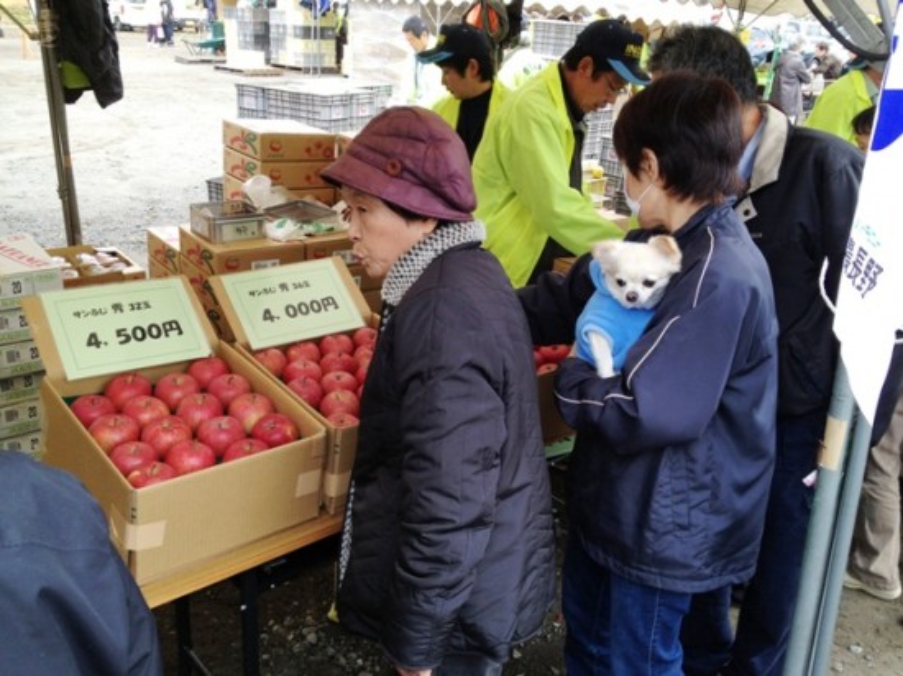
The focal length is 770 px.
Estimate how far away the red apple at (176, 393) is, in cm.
197.6
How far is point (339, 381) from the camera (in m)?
2.08
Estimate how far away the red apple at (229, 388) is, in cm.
199.4
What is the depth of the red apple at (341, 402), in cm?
197.5
